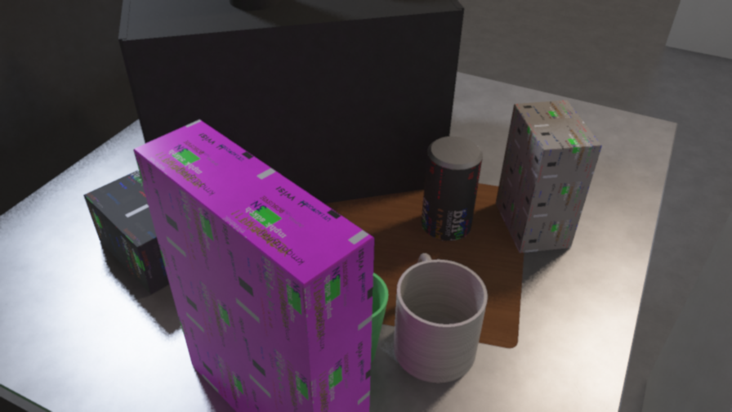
**Question:** Depth reading at the box at x=261, y=277? Reply in plain English.
**Answer:** Looks like 16.7 in.

**Question:** Which is closest to the camera between the point at x=250, y=369 and the mug at x=442, y=304? Reply in plain English.
**Answer:** It's the point at x=250, y=369.

**Question:** Tell me whether the point at x=477, y=404 is closer to the camera than the point at x=279, y=97. (yes/no)
**Answer:** yes

**Question:** Give me the depth of the can at x=450, y=187. Reply in plain English.
**Answer:** Around 29.7 in.

**Question:** How far does the point at x=78, y=275 lie from the point of view of this shot? Reply in plain English.
**Answer:** Close to 30.0 in.

**Question:** Estimate how far from the lens the point at x=566, y=154 is. Reply in plain English.
**Answer:** Close to 27.8 in.

**Question:** distance camera the point at x=434, y=310
Reply in plain English.
**Answer:** Estimated at 27.9 in.

**Question:** Report the depth value at the point at x=528, y=174. Reply in plain English.
**Answer:** Its depth is about 29.4 in.

